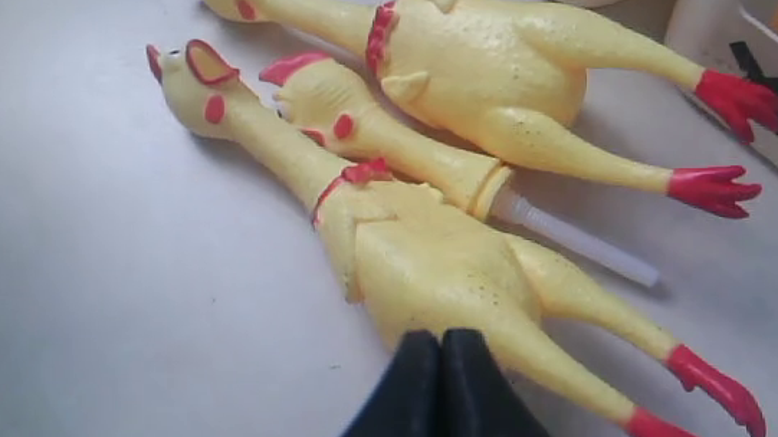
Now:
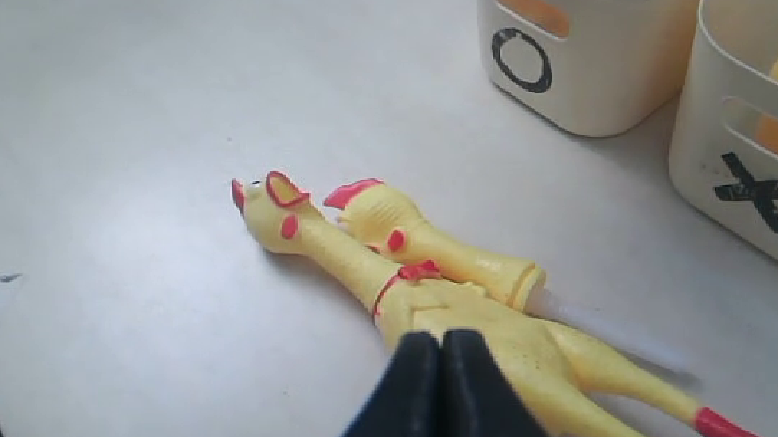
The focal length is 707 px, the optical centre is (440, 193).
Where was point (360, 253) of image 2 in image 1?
[300, 146]
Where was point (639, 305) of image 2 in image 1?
[615, 210]
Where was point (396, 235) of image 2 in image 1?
[343, 120]
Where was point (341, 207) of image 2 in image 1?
[279, 83]
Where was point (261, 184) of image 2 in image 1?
[180, 55]
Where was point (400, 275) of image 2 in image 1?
[344, 176]
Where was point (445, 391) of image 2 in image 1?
on the gripper
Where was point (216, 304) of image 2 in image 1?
[134, 192]
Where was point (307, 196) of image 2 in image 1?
[236, 72]
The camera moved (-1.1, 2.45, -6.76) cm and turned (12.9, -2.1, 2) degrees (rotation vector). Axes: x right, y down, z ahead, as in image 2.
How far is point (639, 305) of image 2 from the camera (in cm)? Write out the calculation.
In image 1: (615, 210)
Lens distortion: small
Corrected for the turn = (615, 210) rotated by (-12.9, 2.1, -2) degrees = (652, 367)
Shift in y = 367 - 305 = 62 px
Pixels from centre = 367 - 193 = 174 px
Depth = (focal length × move down - pixels from centre × move ahead) / shift = (707 × 2.45 - 174 × (-6.76)) / 62 = (1732.15 - (-1176.24)) / 62 = 2908.39 / 62 = 46.9 cm
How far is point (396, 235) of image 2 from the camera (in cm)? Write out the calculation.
In image 1: (343, 120)
Lens distortion: small
Corrected for the turn = (343, 120) rotated by (-12.9, 2.1, -2) degrees = (369, 283)
Shift in y = 283 - 235 = 48 px
Pixels from centre = 283 - 193 = 90 px
Depth = (focal length × move down - pixels from centre × move ahead) / shift = (707 × 2.45 - 90 × (-6.76)) / 48 = (1732.15 - (-608.4)) / 48 = 2340.55 / 48 = 48.8 cm
